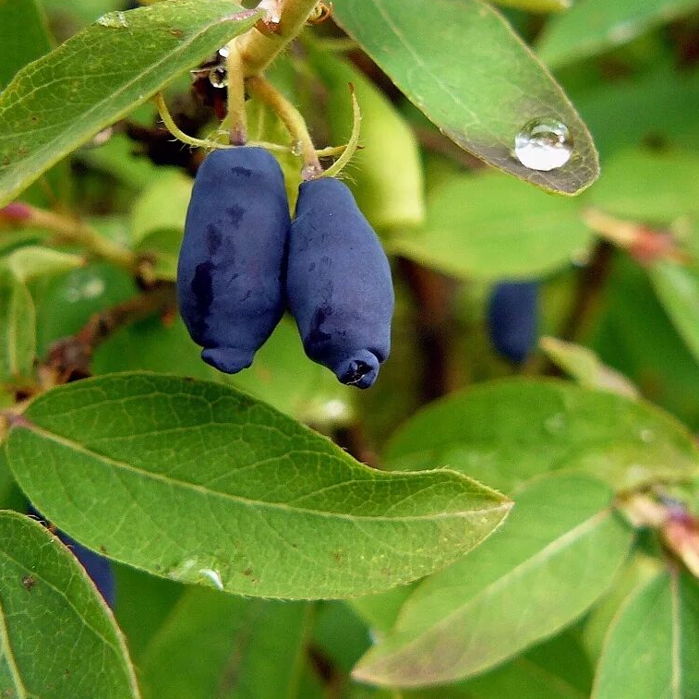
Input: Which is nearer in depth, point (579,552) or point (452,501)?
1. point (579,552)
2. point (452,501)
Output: 2. point (452,501)
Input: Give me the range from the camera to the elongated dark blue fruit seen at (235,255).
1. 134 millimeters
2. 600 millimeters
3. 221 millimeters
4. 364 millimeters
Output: 1. 134 millimeters
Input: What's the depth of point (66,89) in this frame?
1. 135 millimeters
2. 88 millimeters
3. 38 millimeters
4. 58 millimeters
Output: 1. 135 millimeters
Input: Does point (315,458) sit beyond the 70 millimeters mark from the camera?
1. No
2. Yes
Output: 2. Yes
